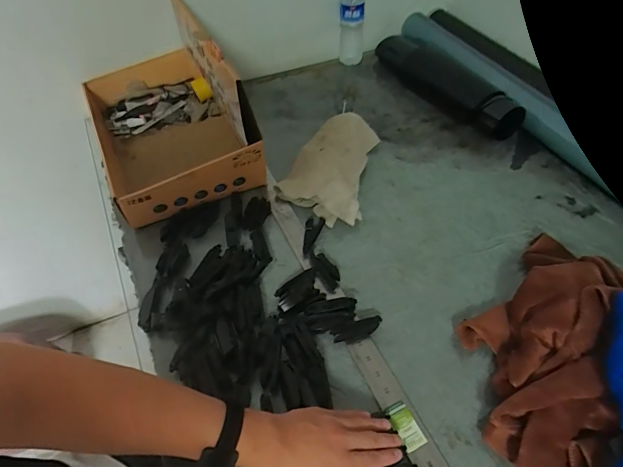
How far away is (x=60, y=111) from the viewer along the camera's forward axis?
1003 mm

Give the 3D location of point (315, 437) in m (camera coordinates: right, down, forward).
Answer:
(0.004, 0.229, 0.443)

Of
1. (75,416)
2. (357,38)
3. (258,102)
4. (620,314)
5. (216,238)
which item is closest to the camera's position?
(75,416)

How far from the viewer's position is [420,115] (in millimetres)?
1077

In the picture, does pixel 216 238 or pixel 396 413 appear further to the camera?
pixel 216 238

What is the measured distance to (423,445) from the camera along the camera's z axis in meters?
0.522

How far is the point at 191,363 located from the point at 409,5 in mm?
1333

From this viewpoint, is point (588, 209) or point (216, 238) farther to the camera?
point (588, 209)

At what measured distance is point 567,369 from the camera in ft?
1.721

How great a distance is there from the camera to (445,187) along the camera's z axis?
0.848 metres

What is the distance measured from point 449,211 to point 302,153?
33.0 centimetres

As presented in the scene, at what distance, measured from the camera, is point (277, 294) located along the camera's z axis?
2.142 feet

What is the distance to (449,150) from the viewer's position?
95.0 centimetres

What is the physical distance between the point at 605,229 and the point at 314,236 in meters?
0.590

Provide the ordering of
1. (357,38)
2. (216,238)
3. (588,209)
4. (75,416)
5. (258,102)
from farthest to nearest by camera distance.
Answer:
(357,38)
(258,102)
(588,209)
(216,238)
(75,416)

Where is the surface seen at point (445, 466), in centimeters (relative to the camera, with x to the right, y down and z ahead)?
(17.3, 30.2, 51.1)

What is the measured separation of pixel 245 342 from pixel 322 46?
3.344 ft

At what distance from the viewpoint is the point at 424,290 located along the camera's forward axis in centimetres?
68.2

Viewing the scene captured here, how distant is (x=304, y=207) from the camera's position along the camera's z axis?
0.793 metres

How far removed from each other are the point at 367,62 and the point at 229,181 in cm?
71.7

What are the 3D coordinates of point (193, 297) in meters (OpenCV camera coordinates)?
(-0.181, 0.098, 0.607)

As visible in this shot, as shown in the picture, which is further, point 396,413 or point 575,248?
point 575,248

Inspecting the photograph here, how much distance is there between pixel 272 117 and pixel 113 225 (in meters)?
0.469
